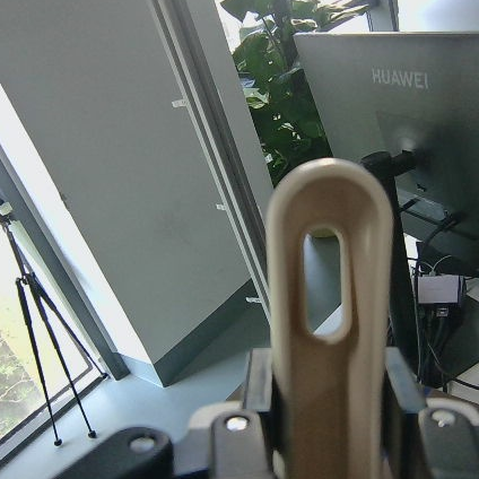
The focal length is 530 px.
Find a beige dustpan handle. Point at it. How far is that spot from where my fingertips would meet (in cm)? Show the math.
Where the fingertips would meet: pixel (326, 372), depth: about 15.9 cm
Beige dustpan handle: pixel (329, 376), depth: about 14.3 cm
Ahead = object depth - fingertip depth = 14.3 - 15.9 = -1.6 cm
Right of the fingertips: about -0.1 cm
Down from the fingertips: about -0.3 cm
Total distance = sqrt(ahead^2 + right^2 + down^2) = sqrt((-1.6)^2 + (-0.1)^2 + (-0.3)^2) = 1.6 cm
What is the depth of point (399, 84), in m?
0.641
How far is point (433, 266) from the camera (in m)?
0.942
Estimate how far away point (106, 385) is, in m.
2.145
